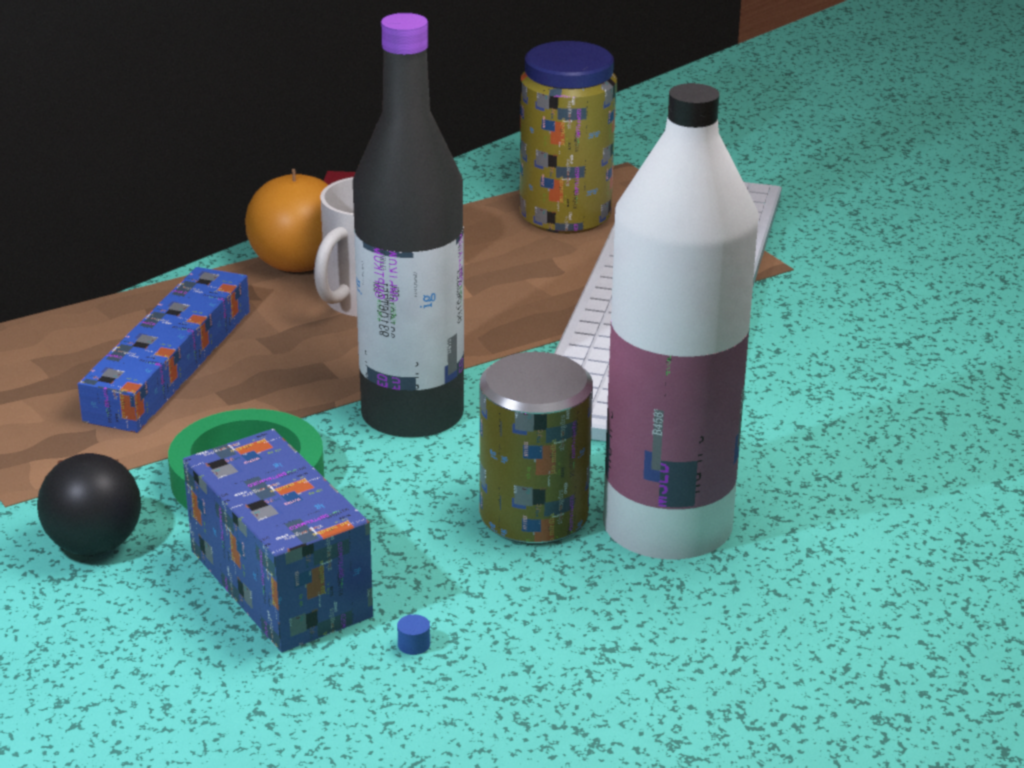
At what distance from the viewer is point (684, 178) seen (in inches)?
45.55

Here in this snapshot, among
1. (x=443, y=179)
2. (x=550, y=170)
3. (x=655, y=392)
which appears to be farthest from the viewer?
(x=550, y=170)

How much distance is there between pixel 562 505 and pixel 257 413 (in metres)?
0.246

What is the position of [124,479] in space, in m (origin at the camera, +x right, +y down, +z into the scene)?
(-0.251, 0.062, 1.256)

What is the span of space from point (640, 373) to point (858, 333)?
37.8cm

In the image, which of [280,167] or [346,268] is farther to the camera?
[280,167]

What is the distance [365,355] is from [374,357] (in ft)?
0.036

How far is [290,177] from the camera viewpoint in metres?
1.594

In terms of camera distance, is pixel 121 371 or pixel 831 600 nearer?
pixel 831 600

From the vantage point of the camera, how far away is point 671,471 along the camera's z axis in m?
1.243

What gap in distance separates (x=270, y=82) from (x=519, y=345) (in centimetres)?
65.4

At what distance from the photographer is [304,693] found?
1161mm

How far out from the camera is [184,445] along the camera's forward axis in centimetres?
134.5

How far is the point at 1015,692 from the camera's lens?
116.8 centimetres

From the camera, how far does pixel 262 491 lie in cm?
121.1

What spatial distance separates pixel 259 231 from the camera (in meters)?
1.577

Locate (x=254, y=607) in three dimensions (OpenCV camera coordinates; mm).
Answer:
(-160, 139, 1210)
